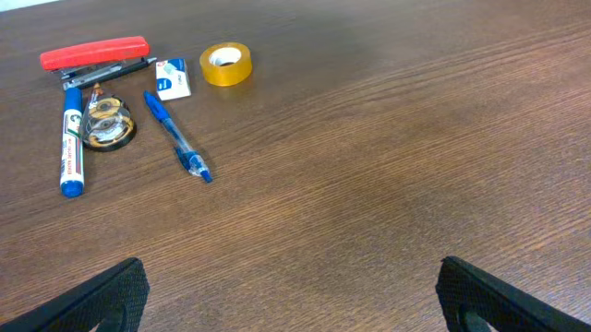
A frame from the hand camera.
Suppose a light puff of air blows the yellow tape roll at pixel (224,60) slightly toward the camera's right. Do the yellow tape roll at pixel (224,60) and the marker at pixel (72,171) end up closer together or further apart?
(A) closer together
(B) further apart
(B)
If the marker at pixel (72,171) is struck on the side facing away from the pen at pixel (191,160), which way does it get knocked from the camera's view, right or left?
(A) right
(B) left
(A)
Compared with the marker at pixel (72,171), does the yellow tape roll at pixel (224,60) have more room between it and the photo's bottom edge?
(A) yes
(B) no
(A)
From the camera's view, which way would the yellow tape roll at pixel (224,60) have to be slid to move it toward the gripper, right or left?
(A) left
(B) right
(B)
